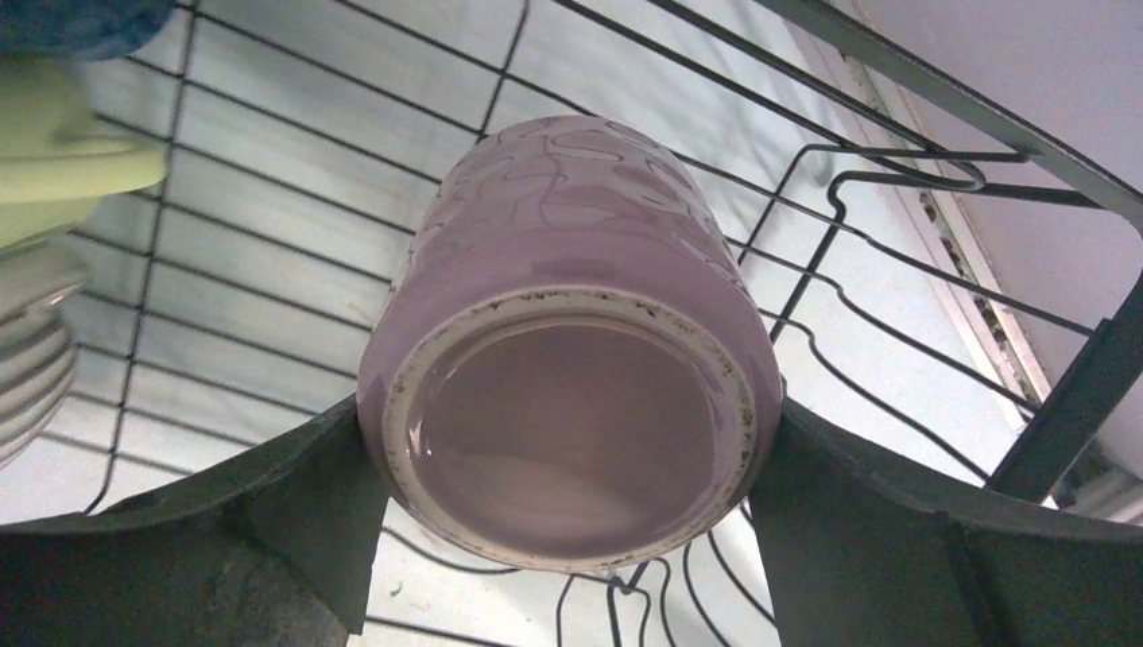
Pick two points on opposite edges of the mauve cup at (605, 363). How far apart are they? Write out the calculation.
Physical size ≈ 7.7 cm
Opposite edges: (404, 275), (772, 436)
Size in the image = sqrt((772 - 404)^2 + (436 - 275)^2) = 402 px
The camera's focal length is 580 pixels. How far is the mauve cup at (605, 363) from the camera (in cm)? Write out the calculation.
Distance = focal length * physical size / size in the image = 580 * 7.7 / 402 = 11.1 cm
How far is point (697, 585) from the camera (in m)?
0.382
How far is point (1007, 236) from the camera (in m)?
0.305
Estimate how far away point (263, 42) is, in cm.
23.5
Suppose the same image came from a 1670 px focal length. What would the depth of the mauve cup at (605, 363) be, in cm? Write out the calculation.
Distance = focal length * physical size / size in the image = 1670 * 7.7 / 402 = 32.0 cm
